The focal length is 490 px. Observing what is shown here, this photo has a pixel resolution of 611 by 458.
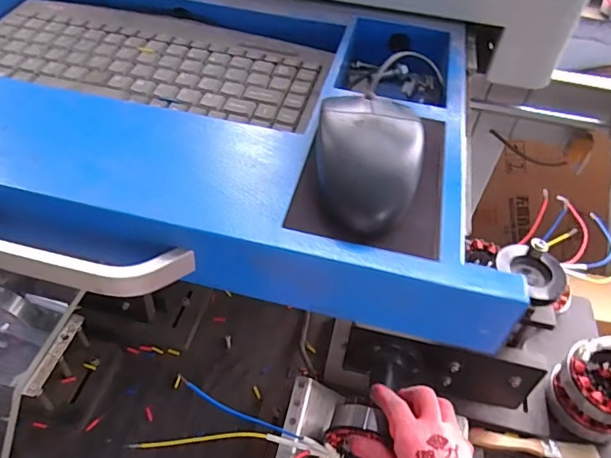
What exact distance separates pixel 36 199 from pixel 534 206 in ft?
4.33

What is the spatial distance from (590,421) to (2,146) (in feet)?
2.02

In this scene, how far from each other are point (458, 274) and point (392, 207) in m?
0.05

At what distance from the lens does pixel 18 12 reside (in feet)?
1.42

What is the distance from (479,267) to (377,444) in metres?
0.23

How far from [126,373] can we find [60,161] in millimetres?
372

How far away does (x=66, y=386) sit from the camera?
540 millimetres

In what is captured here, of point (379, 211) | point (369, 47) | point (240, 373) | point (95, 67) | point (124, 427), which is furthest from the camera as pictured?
point (240, 373)

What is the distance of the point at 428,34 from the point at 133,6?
10.65 inches

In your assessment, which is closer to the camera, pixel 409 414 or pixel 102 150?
pixel 102 150

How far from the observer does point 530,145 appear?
55.0cm

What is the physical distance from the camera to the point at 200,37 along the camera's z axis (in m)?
0.42

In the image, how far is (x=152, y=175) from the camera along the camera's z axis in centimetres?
28.8

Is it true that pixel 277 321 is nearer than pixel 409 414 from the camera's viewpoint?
No

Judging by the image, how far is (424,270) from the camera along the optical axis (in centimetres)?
24.4

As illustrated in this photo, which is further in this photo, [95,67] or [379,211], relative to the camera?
[95,67]

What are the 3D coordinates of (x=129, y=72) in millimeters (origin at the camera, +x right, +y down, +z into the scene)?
(-137, -122, 379)

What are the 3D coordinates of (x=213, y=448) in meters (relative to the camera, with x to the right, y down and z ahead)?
(-0.098, 0.236, 0.522)

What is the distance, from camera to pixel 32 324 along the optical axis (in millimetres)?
564

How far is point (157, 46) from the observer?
1.334 feet

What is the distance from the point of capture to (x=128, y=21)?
43.7 centimetres

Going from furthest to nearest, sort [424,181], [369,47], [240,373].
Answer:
[240,373] → [369,47] → [424,181]

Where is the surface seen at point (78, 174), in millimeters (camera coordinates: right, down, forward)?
(-128, -31, 273)
